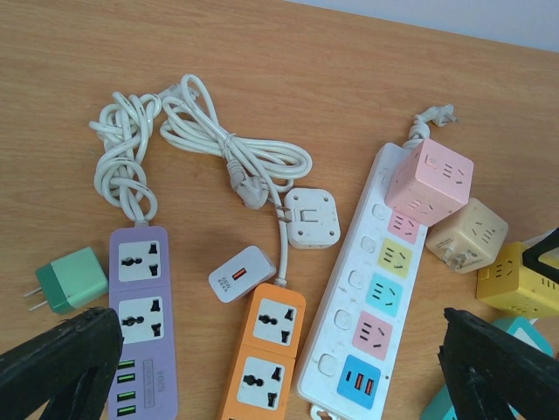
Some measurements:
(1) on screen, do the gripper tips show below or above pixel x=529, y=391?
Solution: The gripper tips appear above pixel x=529, y=391 in the picture.
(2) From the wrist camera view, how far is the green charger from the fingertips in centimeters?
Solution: I'd put it at 24.9 cm.
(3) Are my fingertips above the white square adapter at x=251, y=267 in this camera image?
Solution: Nope.
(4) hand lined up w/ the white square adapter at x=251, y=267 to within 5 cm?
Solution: nope
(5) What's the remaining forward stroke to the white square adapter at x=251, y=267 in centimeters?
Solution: I'd say 16.3 cm.
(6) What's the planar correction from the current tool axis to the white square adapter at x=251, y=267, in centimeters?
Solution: It's 2.5 cm left and 9.7 cm down.
